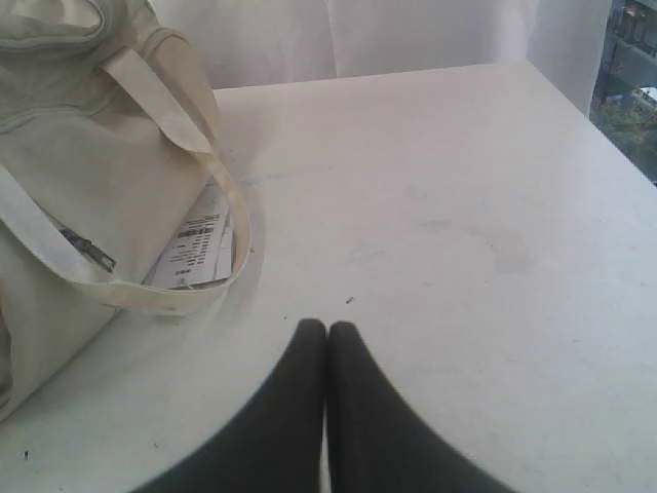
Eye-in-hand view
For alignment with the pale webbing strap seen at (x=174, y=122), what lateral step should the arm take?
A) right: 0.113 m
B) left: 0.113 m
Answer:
B)
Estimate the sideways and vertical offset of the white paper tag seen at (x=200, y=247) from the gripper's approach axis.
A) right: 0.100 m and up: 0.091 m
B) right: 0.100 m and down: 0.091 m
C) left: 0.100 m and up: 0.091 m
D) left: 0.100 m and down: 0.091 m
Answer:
D)
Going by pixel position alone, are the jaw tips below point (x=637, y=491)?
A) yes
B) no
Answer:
B)
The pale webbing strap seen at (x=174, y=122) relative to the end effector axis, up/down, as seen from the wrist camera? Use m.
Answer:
up: 0.009 m
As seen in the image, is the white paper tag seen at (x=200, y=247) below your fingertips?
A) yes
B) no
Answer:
B)
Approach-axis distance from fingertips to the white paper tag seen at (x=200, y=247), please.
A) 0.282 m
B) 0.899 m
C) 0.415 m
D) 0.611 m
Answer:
A)
